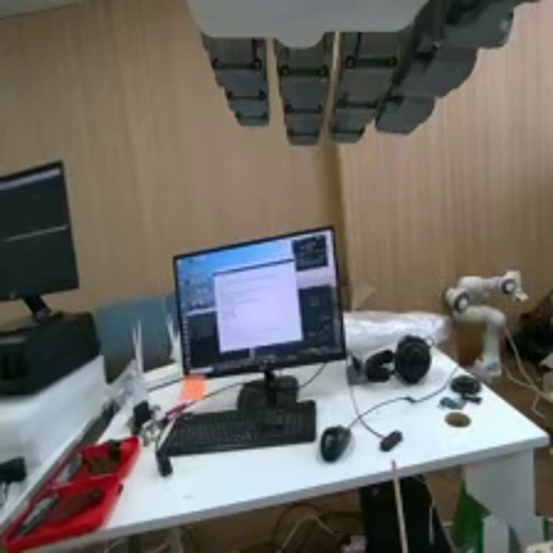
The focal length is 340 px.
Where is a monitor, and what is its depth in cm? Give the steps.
Pixel: (260, 302)
Endpoints: (180, 329), (342, 309)
Apparent size = sqrt((342 - 180)**2 + (329 - 309)**2) = 163 px
Physical size ~ 53.2 cm
Distance = focal length * physical size / apparent size = 340 * 53.2 / 163 = 111.0 cm
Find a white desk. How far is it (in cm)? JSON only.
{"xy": [369, 425], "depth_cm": 90.0}
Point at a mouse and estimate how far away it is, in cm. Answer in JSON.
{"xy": [334, 443], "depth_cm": 81.1}
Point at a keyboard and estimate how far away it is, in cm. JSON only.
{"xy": [243, 428], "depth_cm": 96.3}
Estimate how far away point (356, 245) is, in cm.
258.3
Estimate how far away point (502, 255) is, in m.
2.688
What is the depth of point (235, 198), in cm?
272.9
